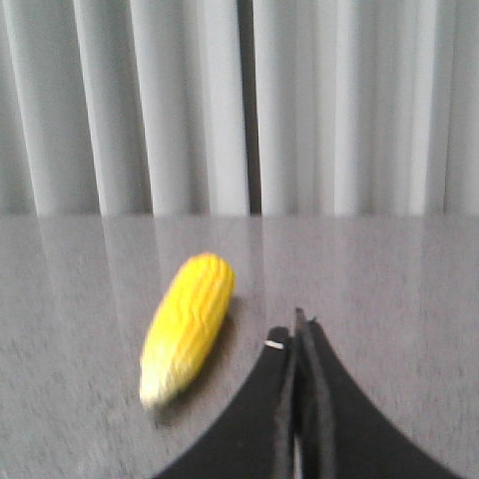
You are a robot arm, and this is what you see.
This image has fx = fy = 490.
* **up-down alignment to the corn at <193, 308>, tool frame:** down: 11 centimeters
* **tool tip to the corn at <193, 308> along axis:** 22 centimeters
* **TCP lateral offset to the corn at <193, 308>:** left: 8 centimeters
